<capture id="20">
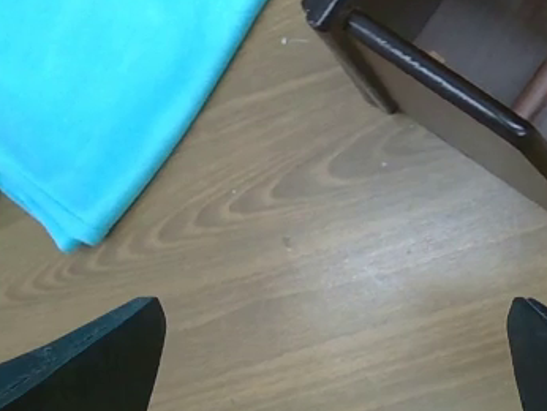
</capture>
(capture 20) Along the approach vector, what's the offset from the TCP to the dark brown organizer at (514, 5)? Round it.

17cm

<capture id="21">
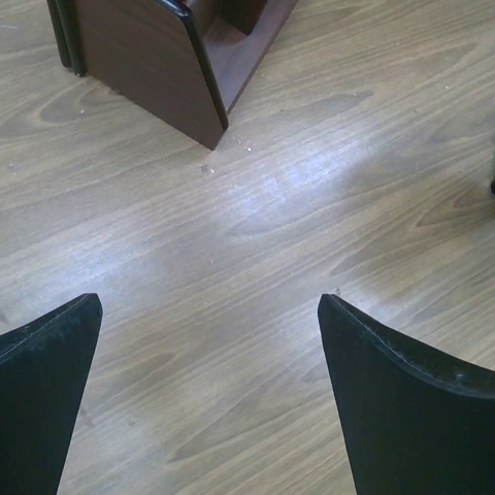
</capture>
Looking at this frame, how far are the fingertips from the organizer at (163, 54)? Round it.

17cm

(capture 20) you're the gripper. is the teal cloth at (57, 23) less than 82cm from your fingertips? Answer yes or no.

Yes

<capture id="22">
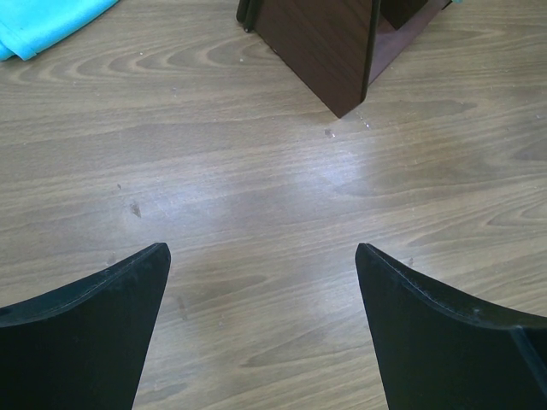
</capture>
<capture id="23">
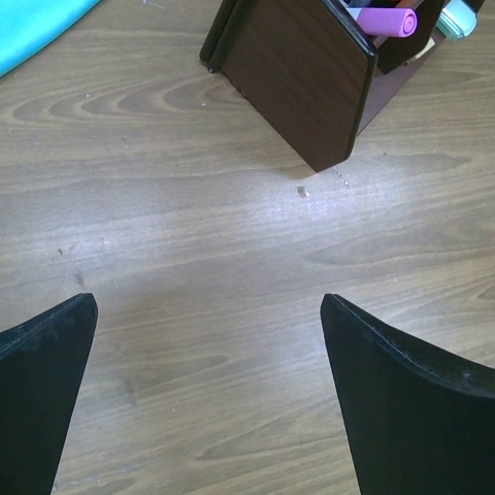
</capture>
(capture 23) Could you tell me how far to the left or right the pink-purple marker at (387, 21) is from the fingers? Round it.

Right: 9cm

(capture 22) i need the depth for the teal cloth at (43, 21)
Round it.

27cm

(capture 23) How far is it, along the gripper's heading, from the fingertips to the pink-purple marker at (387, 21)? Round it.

14cm

